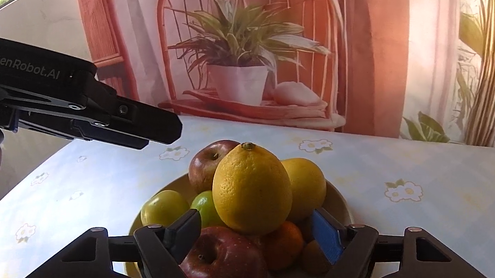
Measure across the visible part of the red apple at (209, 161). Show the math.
True size ≈ 5.4 cm
Endpoints: (193, 188), (222, 140)
Size in pixels = √((222 − 193)² + (188 − 140)²) = 56 px
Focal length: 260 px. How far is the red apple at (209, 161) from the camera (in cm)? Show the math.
Depth = focal length × true size ÷ size in pixels = 260 × 5.4 ÷ 56 = 25.1 cm
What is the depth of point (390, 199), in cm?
24.0
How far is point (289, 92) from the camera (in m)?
0.481
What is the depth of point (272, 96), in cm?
49.8
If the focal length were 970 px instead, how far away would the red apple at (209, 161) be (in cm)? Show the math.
Depth = focal length × true size ÷ size in pixels = 970 × 5.4 ÷ 56 = 93.5 cm
